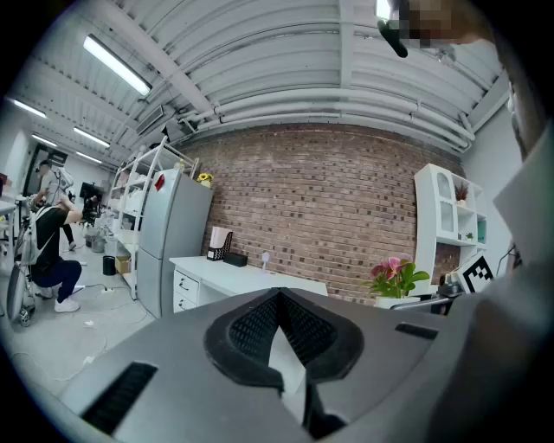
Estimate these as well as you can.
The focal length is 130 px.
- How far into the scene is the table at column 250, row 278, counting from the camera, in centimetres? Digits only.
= 96
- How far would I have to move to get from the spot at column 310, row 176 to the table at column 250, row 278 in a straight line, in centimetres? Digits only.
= 113
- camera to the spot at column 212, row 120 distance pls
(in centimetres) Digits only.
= 158
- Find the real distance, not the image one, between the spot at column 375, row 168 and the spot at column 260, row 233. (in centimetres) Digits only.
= 143
